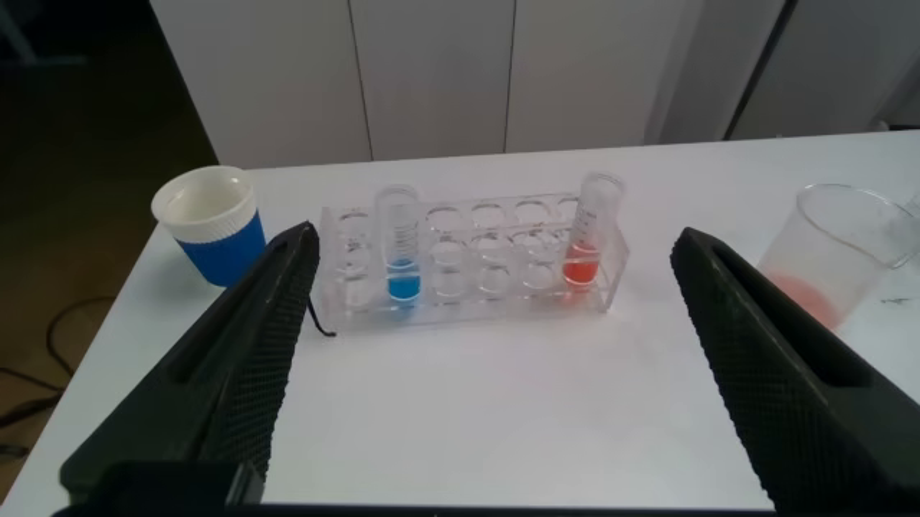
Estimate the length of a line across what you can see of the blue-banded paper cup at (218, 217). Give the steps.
True size ≈ 7.3 cm
Edges: (182, 248), (253, 190)
Size in pixels = √((253 − 182)² + (248 − 190)²) = 92 px
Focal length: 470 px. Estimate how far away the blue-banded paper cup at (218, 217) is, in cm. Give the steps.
Distance = focal length × true size / size in pixels = 470 × 7.3 / 92 = 37.3 cm
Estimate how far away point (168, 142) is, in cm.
204.6
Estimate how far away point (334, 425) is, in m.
0.330
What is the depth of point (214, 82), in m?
1.067
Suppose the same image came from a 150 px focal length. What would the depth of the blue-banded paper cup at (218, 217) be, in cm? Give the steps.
Distance = focal length × true size / size in pixels = 150 × 7.3 / 92 = 11.9 cm
